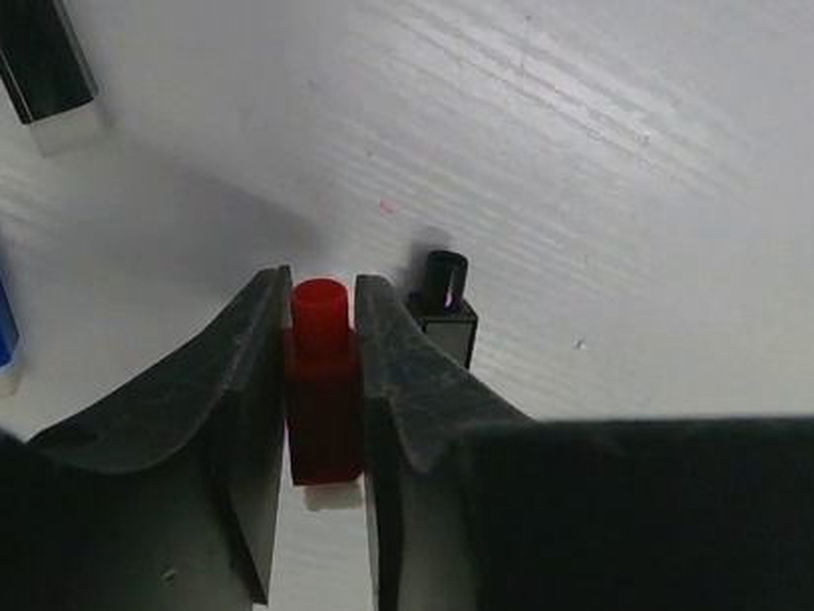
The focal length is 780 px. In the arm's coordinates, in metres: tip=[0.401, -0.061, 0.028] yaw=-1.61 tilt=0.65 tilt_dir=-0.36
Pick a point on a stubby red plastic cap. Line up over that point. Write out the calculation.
Stubby red plastic cap: at (323, 365)
Where the gripper would land: (310, 262)
Gap right in the picture ≈ -0.006 m
Gap up in the picture ≈ 0.002 m
Picture right, in the arm's axes = (cos(yaw), sin(yaw)) = (cos(-1.61), sin(-1.61)) = (-0.039, -0.999)
Picture up, in the arm's axes = (-sin(yaw), cos(yaw)) = (0.999, -0.039)
Move = gap right × picture right + gap up × picture up = -0.006 × (-0.039, -0.999) + 0.002 × (0.999, -0.039) = (0.002, 0.006) m
Target = tip + move = (0.401, -0.061) + (0.002, 0.006) = (0.403, -0.055) m
Distance to move = √(0.002² + 0.006²) = 0.006 m
Lined up before the move (within 0.02 m)? 0.006 < 0.02, so yes
